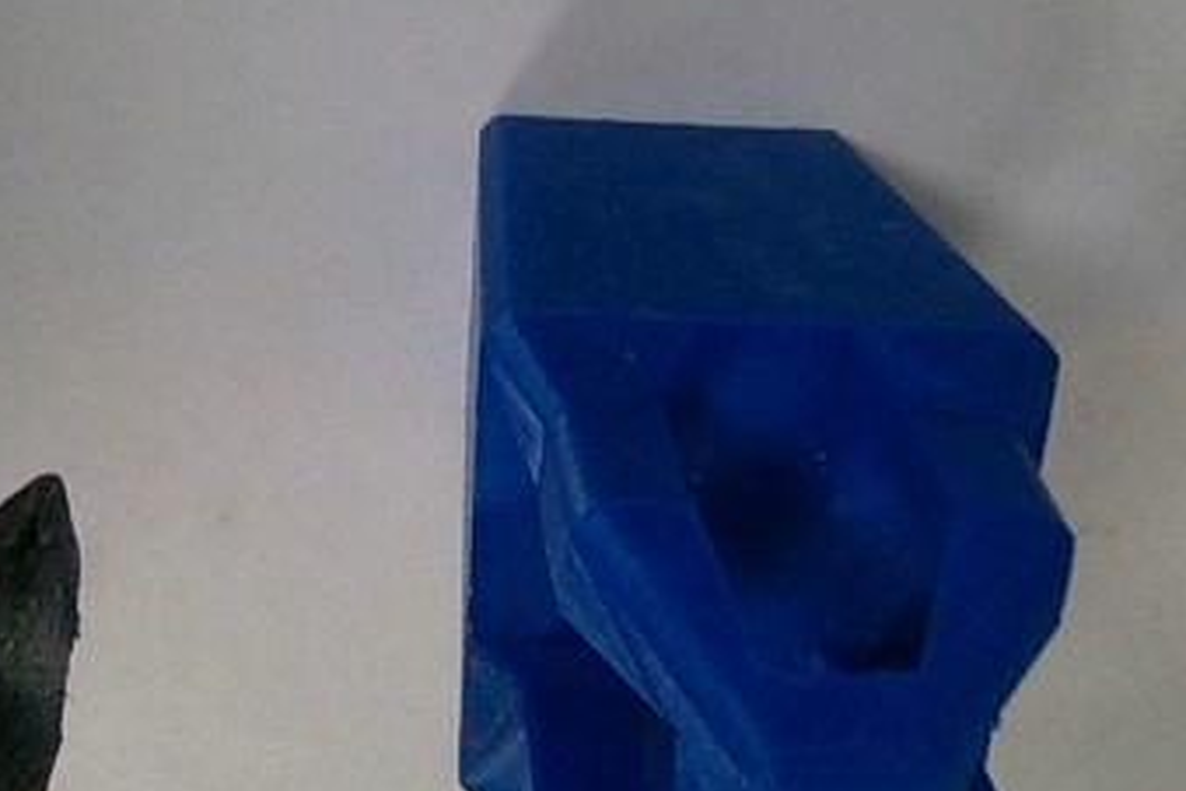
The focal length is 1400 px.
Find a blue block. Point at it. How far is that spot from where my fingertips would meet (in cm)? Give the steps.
Where the fingertips would meet: at (628, 515), depth ≈ 10.0 cm
Blue block: at (732, 666), depth ≈ 8.8 cm
Ahead = object depth − fingertip depth = 8.8 − 10.0 = -1.2 cm
Right of the fingertips ≈ 0.6 cm
Down from the fingertips ≈ 0.7 cm
Total distance = √(ahead² + right² + down²) = √((-1.2)² + 0.6² + 0.7²) = 1.5 cm
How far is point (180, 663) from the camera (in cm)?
18.5
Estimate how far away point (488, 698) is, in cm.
11.6
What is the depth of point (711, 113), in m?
0.17
